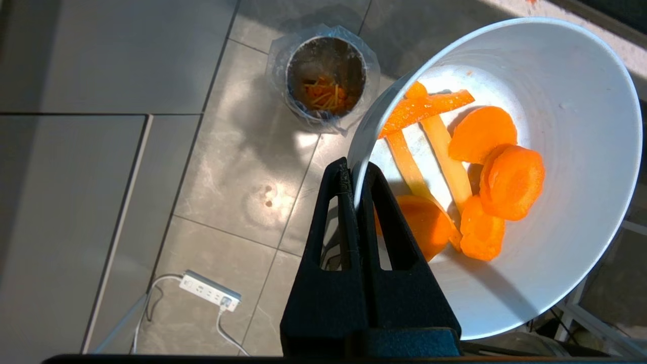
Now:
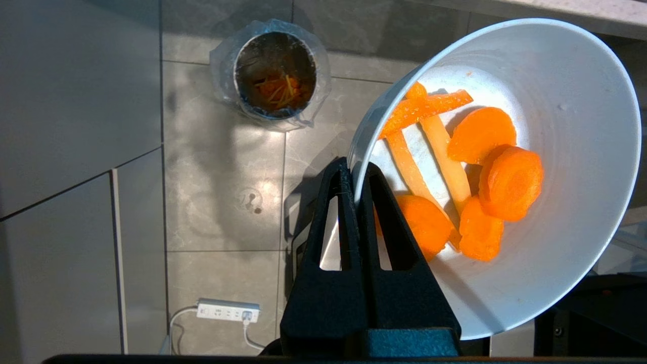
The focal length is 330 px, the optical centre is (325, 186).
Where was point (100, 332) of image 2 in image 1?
[85, 264]
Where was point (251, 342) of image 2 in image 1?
[221, 330]
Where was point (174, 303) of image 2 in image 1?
[162, 266]
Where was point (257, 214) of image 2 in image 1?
[267, 206]
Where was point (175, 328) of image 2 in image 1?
[155, 290]
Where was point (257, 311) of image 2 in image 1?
[236, 301]
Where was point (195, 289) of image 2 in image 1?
[186, 259]
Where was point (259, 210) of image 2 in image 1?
[270, 203]
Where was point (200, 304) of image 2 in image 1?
[186, 275]
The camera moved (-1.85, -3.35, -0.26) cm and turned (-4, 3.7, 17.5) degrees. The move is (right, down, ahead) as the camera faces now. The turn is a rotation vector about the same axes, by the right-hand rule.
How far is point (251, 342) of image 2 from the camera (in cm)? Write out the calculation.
In image 1: (221, 330)
Lens distortion: small
Without the rotation = (221, 330) rotated by (4, -3.7, -17.5) degrees = (246, 333)
Shift in y = 333 - 342 = -9 px, too small to triangulate
Depth by eye ≈ 120.8 cm
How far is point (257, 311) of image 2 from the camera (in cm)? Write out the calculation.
In image 1: (236, 301)
Lens distortion: small
Without the rotation = (236, 301) rotated by (4, -3.7, -17.5) degrees = (251, 302)
Shift in y = 302 - 311 = -9 px, too small to triangulate
Depth by eye ≈ 115.2 cm
